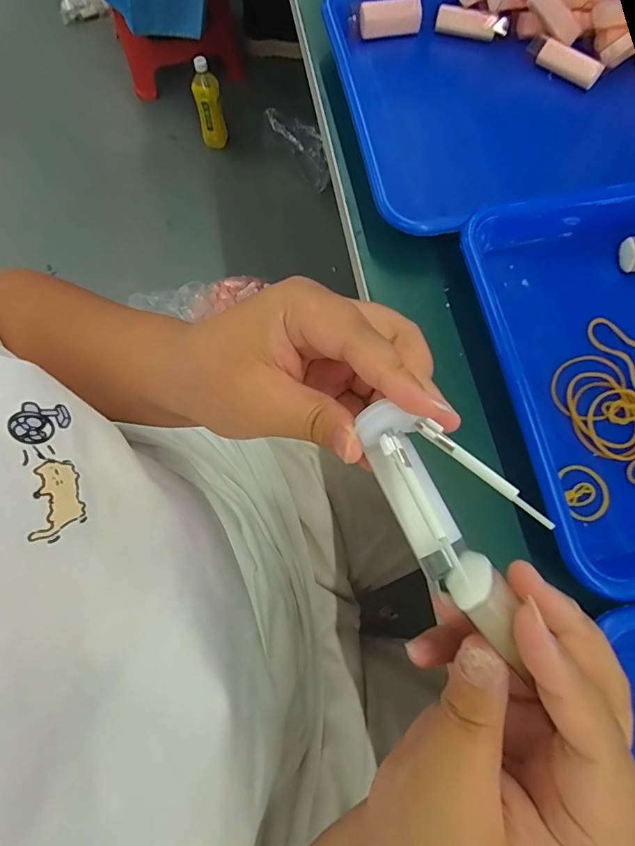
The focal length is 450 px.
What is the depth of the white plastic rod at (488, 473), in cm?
18.1
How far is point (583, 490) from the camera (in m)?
0.261
